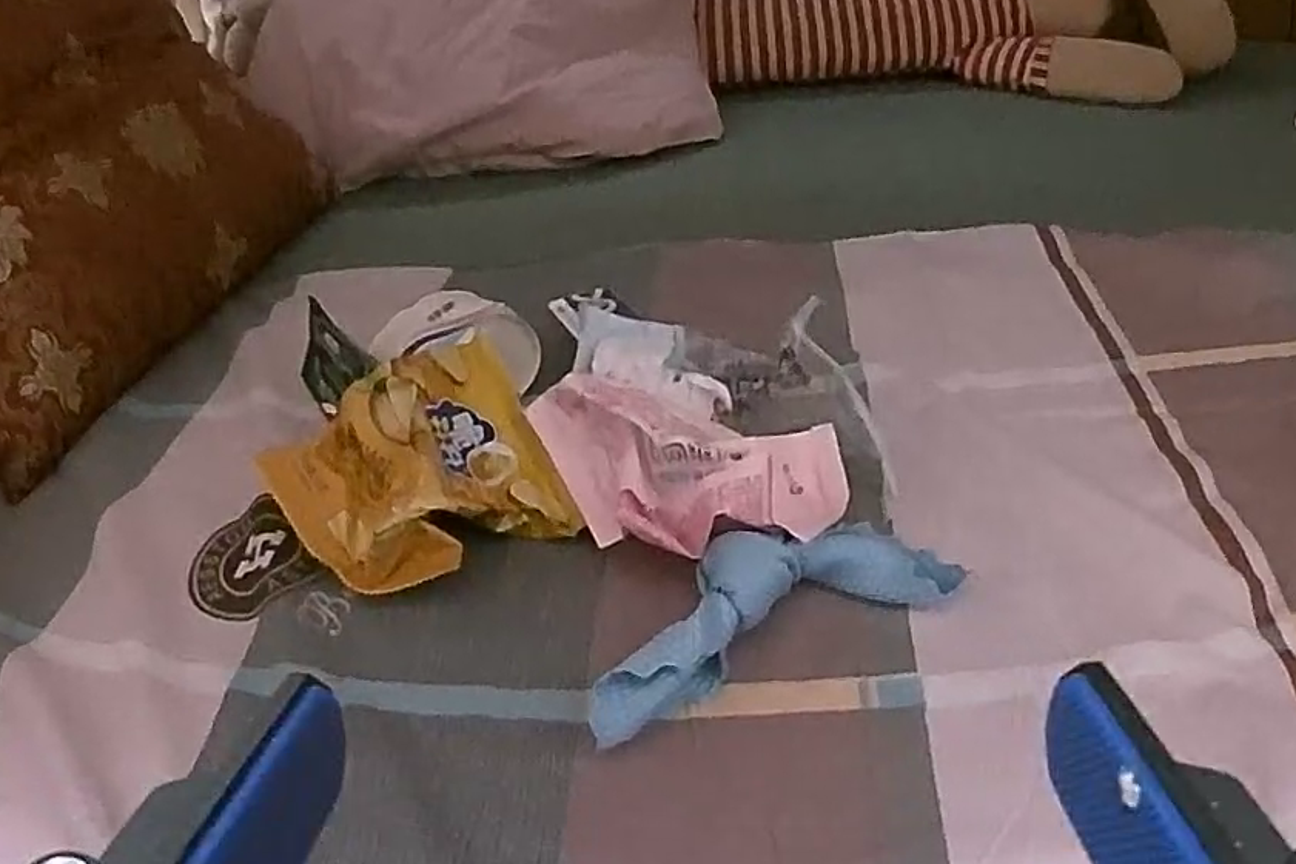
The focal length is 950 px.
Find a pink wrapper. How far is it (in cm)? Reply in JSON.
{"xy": [651, 468], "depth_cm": 37.9}
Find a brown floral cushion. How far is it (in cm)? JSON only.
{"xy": [34, 184], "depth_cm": 49.9}
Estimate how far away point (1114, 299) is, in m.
0.55
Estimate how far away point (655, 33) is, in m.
0.93
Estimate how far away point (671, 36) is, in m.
0.94
